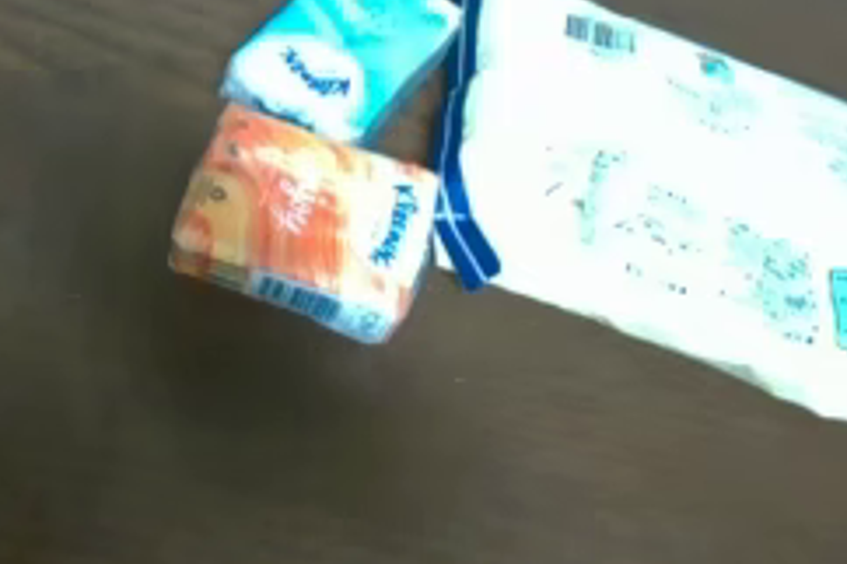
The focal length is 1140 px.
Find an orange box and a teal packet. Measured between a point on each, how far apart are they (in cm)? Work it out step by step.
Orange box: pixel (302, 229), depth: about 34.4 cm
Teal packet: pixel (348, 47), depth: about 37.3 cm
Difference in the image plane: about 6.2 cm
Depth difference = 37.3 - 34.4 = 2.9 cm
Distance = sqrt(difference in the image plane^2 + depth difference^2) = sqrt(6.2^2 + 2.9^2) = 6.8 cm
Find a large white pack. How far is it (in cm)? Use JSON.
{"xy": [691, 201], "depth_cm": 36.1}
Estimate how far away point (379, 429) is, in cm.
35.0
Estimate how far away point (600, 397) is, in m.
0.370
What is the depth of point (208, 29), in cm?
40.6
